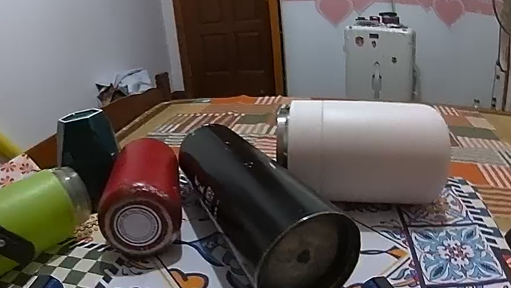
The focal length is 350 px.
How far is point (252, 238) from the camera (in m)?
0.170
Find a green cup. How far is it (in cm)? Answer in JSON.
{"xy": [33, 206], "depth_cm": 24.3}
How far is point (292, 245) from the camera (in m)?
0.163
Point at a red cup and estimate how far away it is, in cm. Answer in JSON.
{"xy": [141, 205], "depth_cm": 22.4}
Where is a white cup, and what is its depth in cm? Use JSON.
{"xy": [368, 160], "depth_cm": 23.2}
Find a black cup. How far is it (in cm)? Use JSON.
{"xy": [266, 222], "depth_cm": 16.7}
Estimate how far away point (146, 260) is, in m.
0.241
